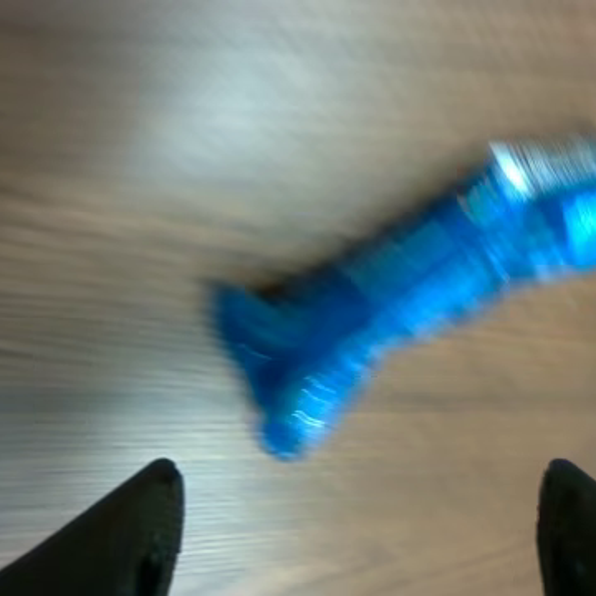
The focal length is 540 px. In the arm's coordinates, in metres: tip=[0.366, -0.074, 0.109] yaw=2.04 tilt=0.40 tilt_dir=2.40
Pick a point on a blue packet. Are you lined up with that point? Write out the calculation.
Blue packet: pixel (547, 217)
Going straight down, the gripper lands at: (240, 305)
Gap right in the picture: about 0.115 m
Gap up in the picture: about 0.029 m
Picture right, in the arm's axes = (cos(yaw), sin(yaw)) = (cos(2.04), sin(2.04)) = (-0.452, 0.892)
Picture up, in the arm's axes = (-sin(yaw), cos(yaw)) = (-0.892, -0.452)
Move = gap right * picture right + gap up * picture up = 0.115 * (-0.452, 0.892) + 0.029 * (-0.892, -0.452) = (-0.078, 0.089) m
Goal = tip + move = (0.366, -0.074) + (-0.078, 0.089) = (0.288, 0.015) m
Distance to move = sqrt((-0.078)^2 + 0.089^2) = 0.118 m
Lined up (within 0.02 m)? 0.118 >= 0.02, so no
